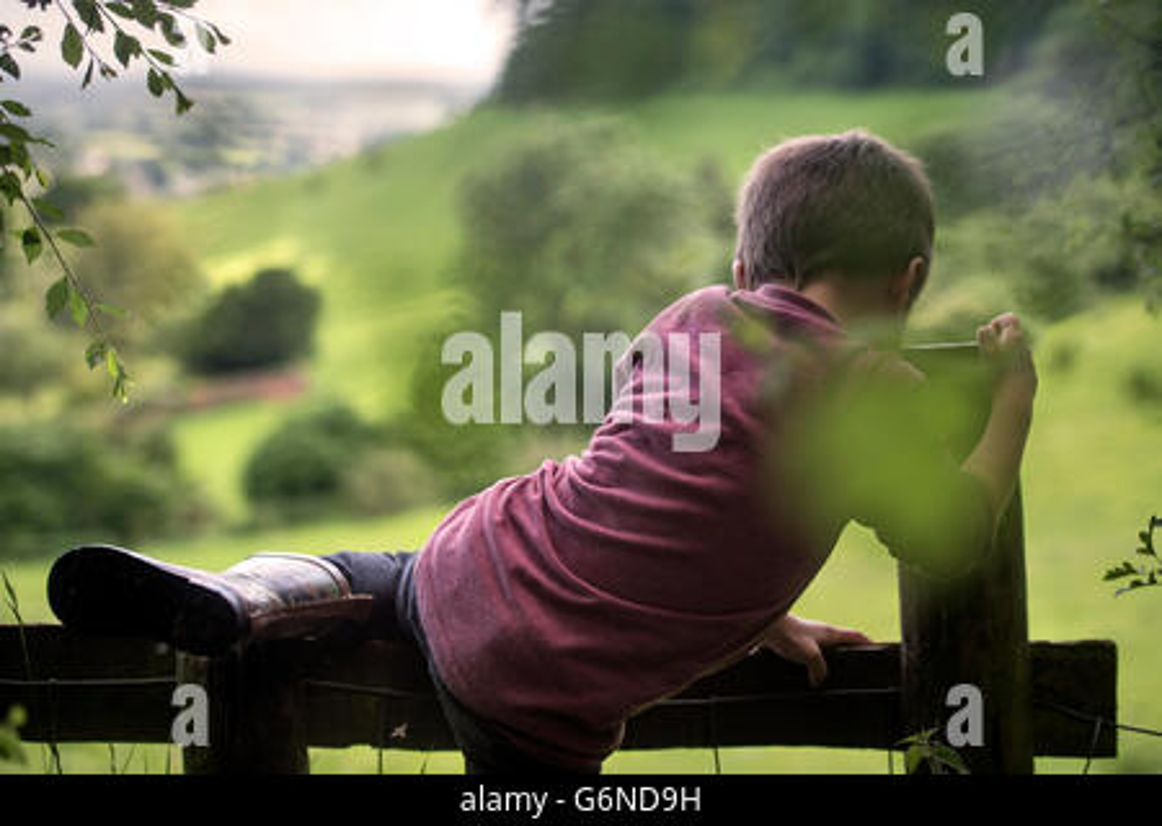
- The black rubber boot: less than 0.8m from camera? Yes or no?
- No.
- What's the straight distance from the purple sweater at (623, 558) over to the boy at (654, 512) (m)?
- About 0.05m.
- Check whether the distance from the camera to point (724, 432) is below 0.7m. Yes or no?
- No.
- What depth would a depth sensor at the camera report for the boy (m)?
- About 1.44m.
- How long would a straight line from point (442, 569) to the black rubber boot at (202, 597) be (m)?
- About 0.23m.
